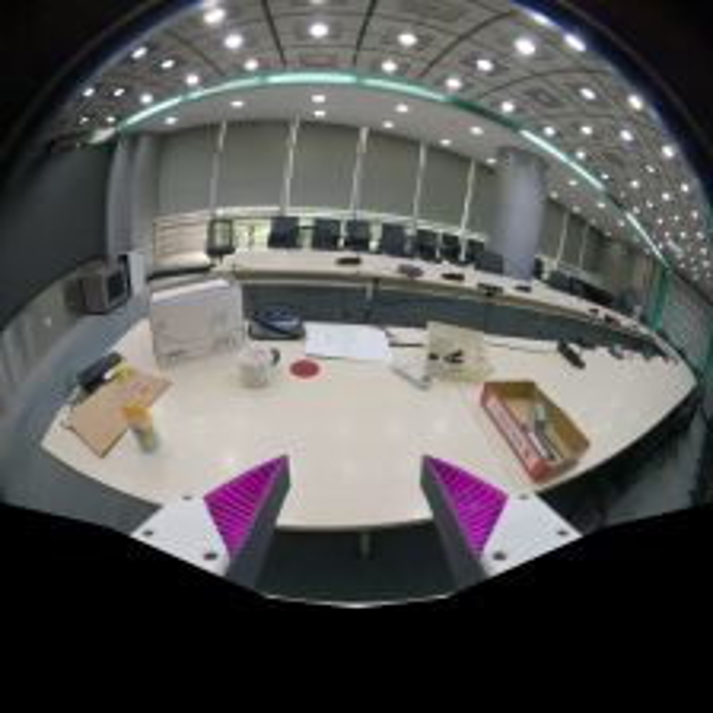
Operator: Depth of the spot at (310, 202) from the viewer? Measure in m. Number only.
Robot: 4.74
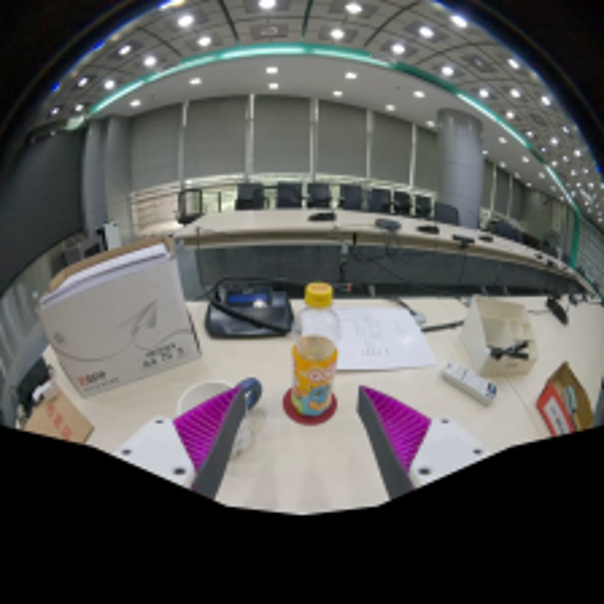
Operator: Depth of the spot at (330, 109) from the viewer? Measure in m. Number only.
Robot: 3.85
